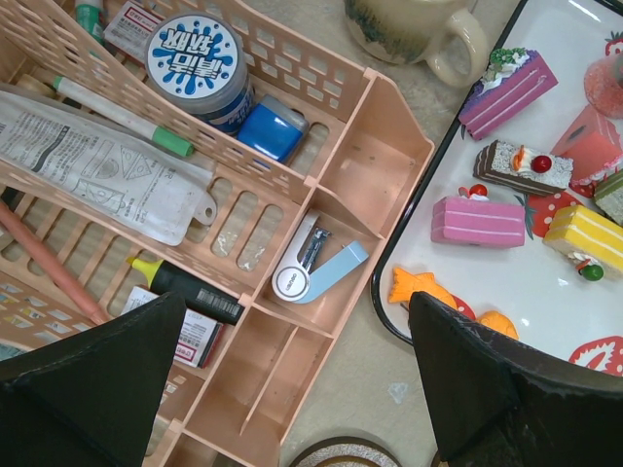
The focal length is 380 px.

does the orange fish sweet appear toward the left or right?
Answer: right
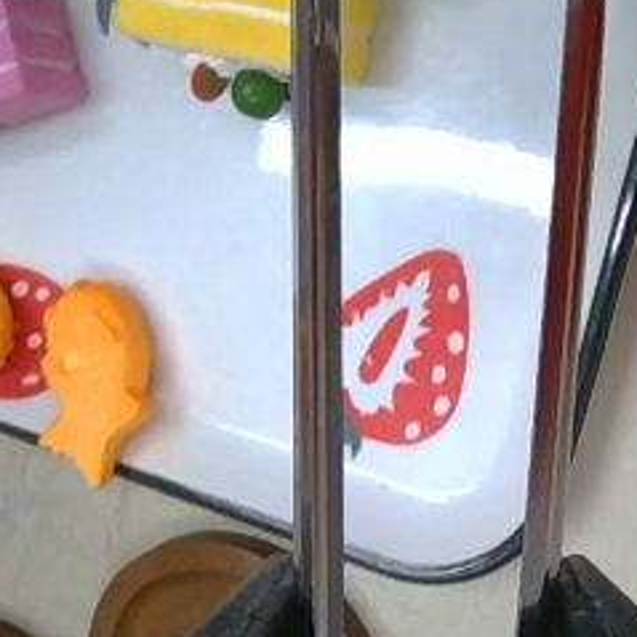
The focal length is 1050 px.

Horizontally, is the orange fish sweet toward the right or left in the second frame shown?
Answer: left
